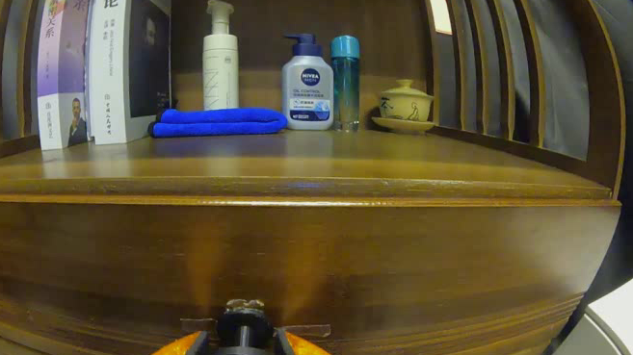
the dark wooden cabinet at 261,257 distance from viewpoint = 13 cm.
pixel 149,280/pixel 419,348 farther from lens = Pixel 419,348.
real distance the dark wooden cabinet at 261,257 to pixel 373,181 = 6 cm.
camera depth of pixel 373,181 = 13 cm.
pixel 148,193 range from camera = 12 cm.
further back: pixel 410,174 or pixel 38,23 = Pixel 38,23.
